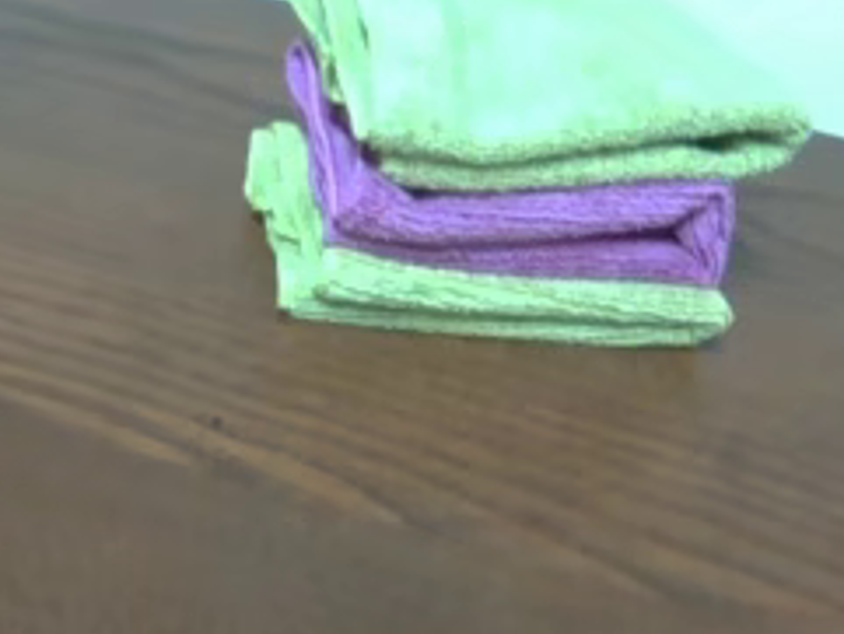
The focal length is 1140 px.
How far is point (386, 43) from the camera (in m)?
0.340
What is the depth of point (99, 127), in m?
0.466
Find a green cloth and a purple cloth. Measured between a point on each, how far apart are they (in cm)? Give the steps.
Green cloth: pixel (523, 75), depth ≈ 35.2 cm
Purple cloth: pixel (642, 232), depth ≈ 37.9 cm
Gap across the image ≈ 6.1 cm
Depth gap = 37.9 - 35.2 = 2.7 cm
Distance = √(gap across the image² + depth gap²) = √(6.1² + 2.7²) = 6.7 cm
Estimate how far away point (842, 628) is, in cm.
32.0
